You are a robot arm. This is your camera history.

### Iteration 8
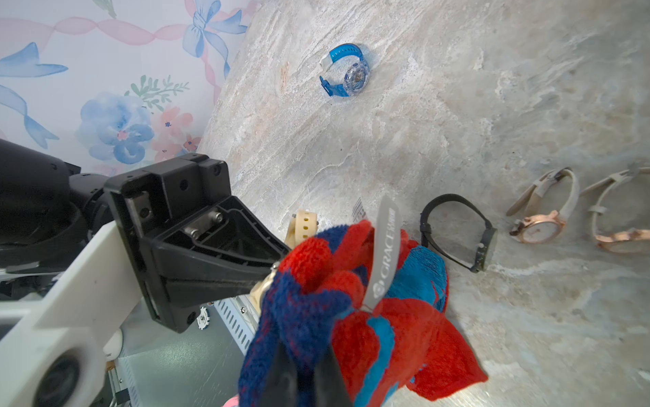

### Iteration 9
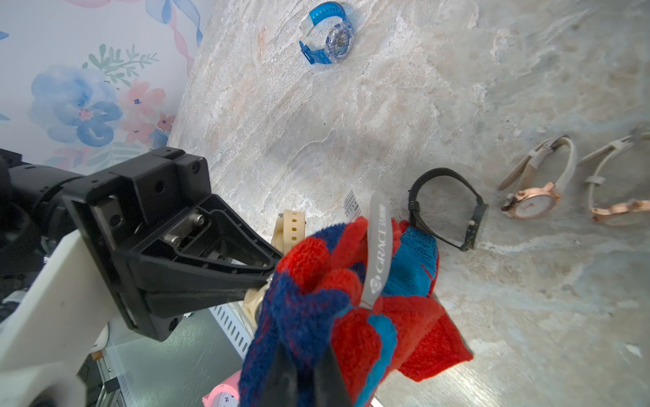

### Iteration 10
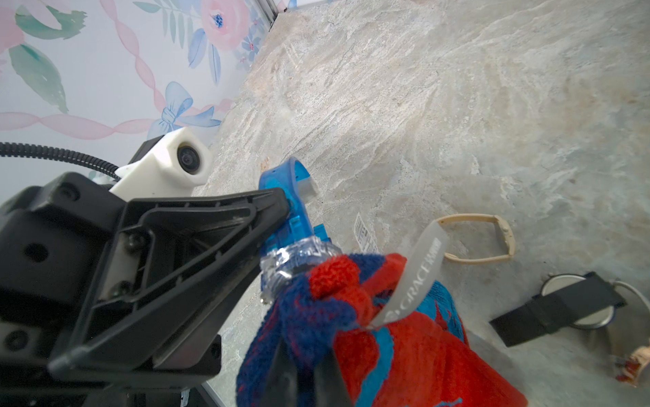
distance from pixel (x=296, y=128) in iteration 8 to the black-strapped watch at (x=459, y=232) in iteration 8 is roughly 29.4cm
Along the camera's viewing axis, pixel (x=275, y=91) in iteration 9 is 37.5cm out.
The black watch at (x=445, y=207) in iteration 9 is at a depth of 24.6cm.
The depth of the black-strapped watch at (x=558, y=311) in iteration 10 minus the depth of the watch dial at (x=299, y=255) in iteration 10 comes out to 10.0cm.
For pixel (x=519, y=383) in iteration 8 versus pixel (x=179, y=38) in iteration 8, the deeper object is pixel (x=179, y=38) in iteration 8.
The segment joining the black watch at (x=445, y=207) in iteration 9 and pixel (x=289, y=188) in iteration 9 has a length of 20.6cm.
